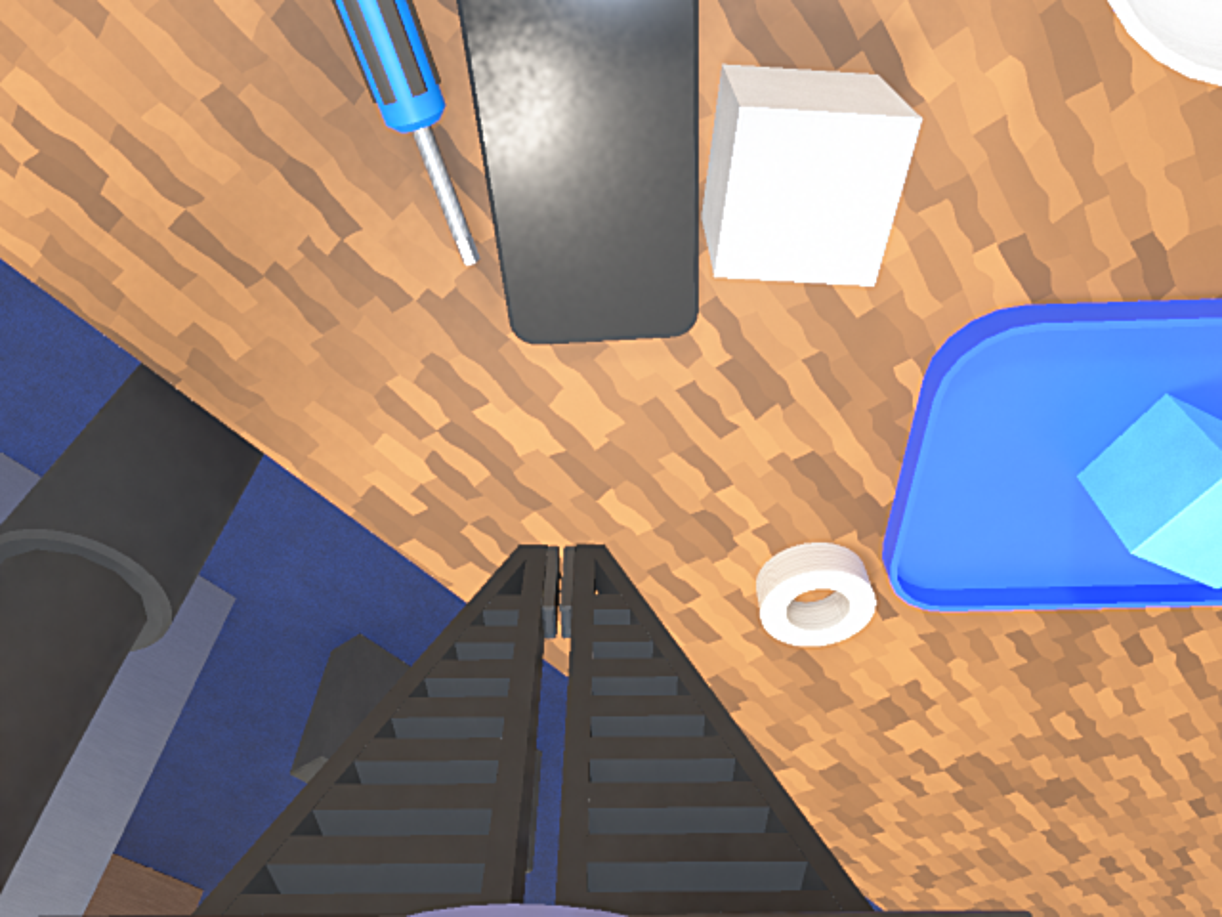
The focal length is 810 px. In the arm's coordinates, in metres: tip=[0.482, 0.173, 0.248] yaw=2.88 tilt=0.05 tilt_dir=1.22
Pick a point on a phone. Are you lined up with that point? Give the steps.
Phone: pixel (590, 163)
Spot straight below the gripper: (587, 198)
Error right in the image: about 0.002 m
Error up in the image: about 0.012 m
Image right, in the arm's axes = (cos(yaw), sin(yaw)) = (cos(2.88), sin(2.88)) = (-0.966, 0.259)
Image up, in the arm's axes = (-sin(yaw), cos(yaw)) = (-0.259, -0.966)
Move = error right * image right + error up * image up = 0.002 * (-0.966, 0.259) + 0.012 * (-0.259, -0.966) = (-0.005, -0.011) m
Target = tip + move = (0.482, 0.173) + (-0.005, -0.011) = (0.477, 0.162) m
Distance to move = sqrt((-0.005)^2 + (-0.011)^2) = 0.012 m
Lined up (within 0.02 m)? 0.012 < 0.02, so yes
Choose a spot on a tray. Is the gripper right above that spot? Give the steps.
Tray: pixel (1028, 453)
Spot straight below the gripper: (587, 198)
Error right in the image: about 0.191 m
Error up in the image: about -0.120 m
Image right, in the arm's axes = (cos(yaw), sin(yaw)) = (cos(2.88), sin(2.88)) = (-0.966, 0.259)
Image up, in the arm's axes = (-sin(yaw), cos(yaw)) = (-0.259, -0.966)
Move = error right * image right + error up * image up = 0.191 * (-0.966, 0.259) + (-0.120) * (-0.259, -0.966) = (-0.153, 0.165) m
Target = tip + move = (0.482, 0.173) + (-0.153, 0.165) = (0.329, 0.338) m
Distance to move = sqrt((-0.153)^2 + 0.165^2) = 0.225 m
Lined up (within 0.02 m)? 0.225 >= 0.02, so no
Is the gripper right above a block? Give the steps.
Block: pixel (804, 174)
Spot straight below the gripper: (587, 198)
Error right in the image: about 0.064 m
Error up in the image: about 0.022 m
Image right, in the arm's axes = (cos(yaw), sin(yaw)) = (cos(2.88), sin(2.88)) = (-0.966, 0.259)
Image up, in the arm's axes = (-sin(yaw), cos(yaw)) = (-0.259, -0.966)
Move = error right * image right + error up * image up = 0.064 * (-0.966, 0.259) + 0.022 * (-0.259, -0.966) = (-0.068, -0.005) m
Target = tip + move = (0.482, 0.173) + (-0.068, -0.005) = (0.414, 0.168) m
Distance to move = sqrt((-0.068)^2 + (-0.005)^2) = 0.068 m
Lined up (within 0.02 m)? 0.068 >= 0.02, so no
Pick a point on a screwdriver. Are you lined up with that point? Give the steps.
Screwdriver: pixel (405, 90)
Spot straight below the gripper: (587, 198)
Error right in the image: about -0.054 m
Error up in the image: about 0.039 m
Image right, in the arm's axes = (cos(yaw), sin(yaw)) = (cos(2.88), sin(2.88)) = (-0.966, 0.259)
Image up, in the arm's axes = (-sin(yaw), cos(yaw)) = (-0.259, -0.966)
Move = error right * image right + error up * image up = -0.054 * (-0.966, 0.259) + 0.039 * (-0.259, -0.966) = (0.042, -0.052) m
Target = tip + move = (0.482, 0.173) + (0.042, -0.052) = (0.524, 0.121) m
Distance to move = sqrt(0.042^2 + (-0.052)^2) = 0.067 m
Lined up (within 0.02 m)? 0.067 >= 0.02, so no
